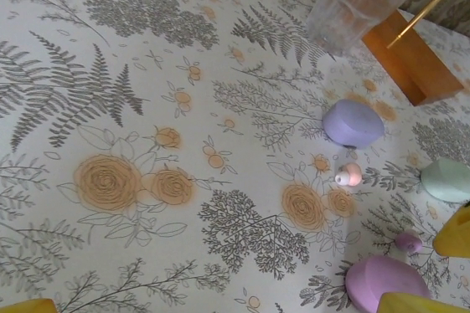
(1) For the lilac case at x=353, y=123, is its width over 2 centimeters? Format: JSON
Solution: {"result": true}
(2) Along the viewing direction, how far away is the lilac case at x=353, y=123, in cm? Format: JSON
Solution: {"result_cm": 29.3}
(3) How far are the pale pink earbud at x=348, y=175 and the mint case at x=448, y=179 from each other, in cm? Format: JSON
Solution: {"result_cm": 11.9}
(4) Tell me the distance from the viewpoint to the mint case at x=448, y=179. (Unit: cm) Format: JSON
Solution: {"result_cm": 31.5}
